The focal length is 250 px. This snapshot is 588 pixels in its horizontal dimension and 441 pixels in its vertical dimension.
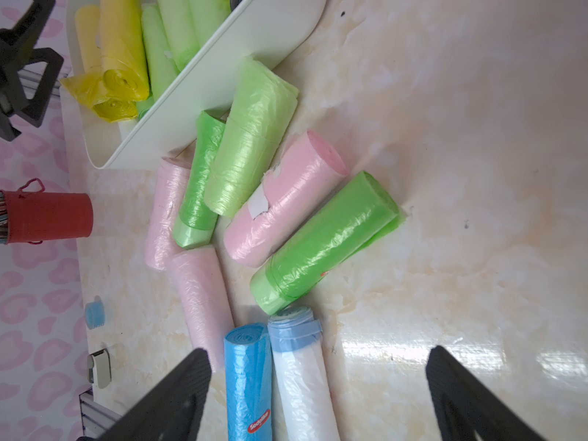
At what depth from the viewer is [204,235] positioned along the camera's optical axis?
0.313 m

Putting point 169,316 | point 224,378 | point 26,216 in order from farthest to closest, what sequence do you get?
1. point 26,216
2. point 169,316
3. point 224,378

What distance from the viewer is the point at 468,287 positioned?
0.170m

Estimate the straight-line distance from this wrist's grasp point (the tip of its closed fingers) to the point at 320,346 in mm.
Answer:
153

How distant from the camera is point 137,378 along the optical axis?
0.477 m

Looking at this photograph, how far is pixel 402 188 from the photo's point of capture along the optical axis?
0.194 m

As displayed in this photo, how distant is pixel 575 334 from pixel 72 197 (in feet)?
2.518

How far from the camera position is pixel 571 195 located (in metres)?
0.137

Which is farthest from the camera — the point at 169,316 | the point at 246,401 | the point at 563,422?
the point at 169,316

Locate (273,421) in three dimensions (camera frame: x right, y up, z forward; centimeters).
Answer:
(-2.3, -21.7, 28.8)

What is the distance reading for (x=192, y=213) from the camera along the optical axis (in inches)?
11.69

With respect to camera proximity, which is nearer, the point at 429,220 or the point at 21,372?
the point at 429,220

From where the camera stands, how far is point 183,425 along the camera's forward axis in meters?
0.084

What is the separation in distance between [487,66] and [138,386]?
65.0 centimetres

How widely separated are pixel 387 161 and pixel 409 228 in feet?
0.177

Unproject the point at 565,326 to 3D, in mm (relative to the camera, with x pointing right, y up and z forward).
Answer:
(169, -62, 140)

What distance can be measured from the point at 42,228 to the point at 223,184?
49.0cm

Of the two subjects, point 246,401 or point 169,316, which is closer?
point 246,401

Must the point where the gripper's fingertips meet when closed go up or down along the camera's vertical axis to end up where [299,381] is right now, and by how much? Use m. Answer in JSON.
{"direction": "down", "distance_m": 0.081}

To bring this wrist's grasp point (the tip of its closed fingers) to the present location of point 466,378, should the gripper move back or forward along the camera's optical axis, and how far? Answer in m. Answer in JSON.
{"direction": "back", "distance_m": 0.023}

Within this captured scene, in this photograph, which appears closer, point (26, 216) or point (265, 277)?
point (265, 277)

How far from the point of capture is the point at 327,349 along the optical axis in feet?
0.795

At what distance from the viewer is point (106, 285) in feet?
1.777

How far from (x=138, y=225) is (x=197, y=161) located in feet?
0.802

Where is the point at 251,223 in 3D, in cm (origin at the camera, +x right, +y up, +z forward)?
(-3.8, -0.2, 22.8)

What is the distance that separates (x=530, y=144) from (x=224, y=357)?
12.93 inches

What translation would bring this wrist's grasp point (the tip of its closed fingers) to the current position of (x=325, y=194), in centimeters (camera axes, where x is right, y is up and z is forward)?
(1.8, 7.1, 11.0)
